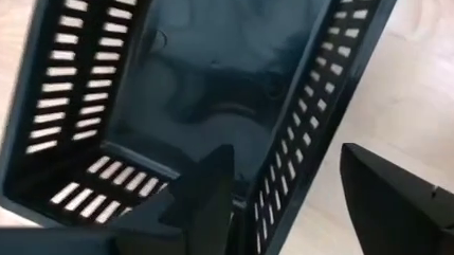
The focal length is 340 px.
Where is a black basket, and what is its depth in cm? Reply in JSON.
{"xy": [215, 5], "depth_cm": 16.0}
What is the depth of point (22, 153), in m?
0.13
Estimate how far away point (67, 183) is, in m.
0.15
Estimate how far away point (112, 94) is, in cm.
17.1
